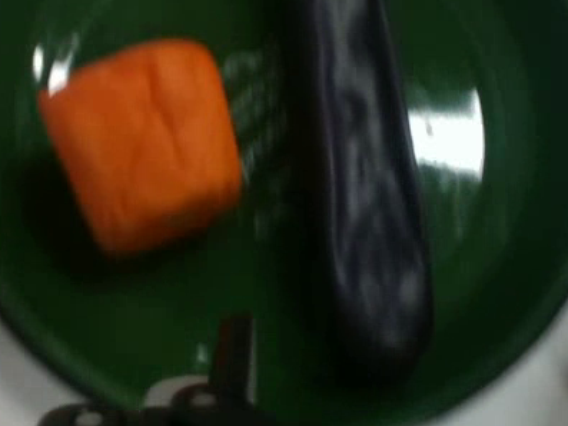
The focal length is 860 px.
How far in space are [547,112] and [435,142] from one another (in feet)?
0.14

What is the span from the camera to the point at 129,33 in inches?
12.52

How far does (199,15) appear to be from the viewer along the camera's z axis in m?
0.32

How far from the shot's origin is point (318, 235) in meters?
0.28

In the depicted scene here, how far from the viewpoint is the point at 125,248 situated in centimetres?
27.4

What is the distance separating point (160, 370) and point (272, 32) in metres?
0.13

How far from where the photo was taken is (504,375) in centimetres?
28.3

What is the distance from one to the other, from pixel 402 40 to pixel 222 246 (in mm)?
104

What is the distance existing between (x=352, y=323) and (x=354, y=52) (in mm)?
90

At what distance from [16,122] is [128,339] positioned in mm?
86

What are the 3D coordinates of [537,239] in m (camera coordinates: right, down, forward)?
(0.089, 0.009, 0.303)

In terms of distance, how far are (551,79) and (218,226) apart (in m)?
0.13

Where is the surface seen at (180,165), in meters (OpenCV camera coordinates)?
(-0.031, -0.015, 0.261)

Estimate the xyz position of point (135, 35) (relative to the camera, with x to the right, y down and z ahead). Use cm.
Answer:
(-5.5, -6.6, 31.8)

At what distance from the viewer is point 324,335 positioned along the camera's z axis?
29.9 cm

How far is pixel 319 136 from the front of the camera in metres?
0.28

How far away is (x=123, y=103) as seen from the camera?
260 millimetres

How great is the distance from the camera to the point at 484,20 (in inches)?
12.86
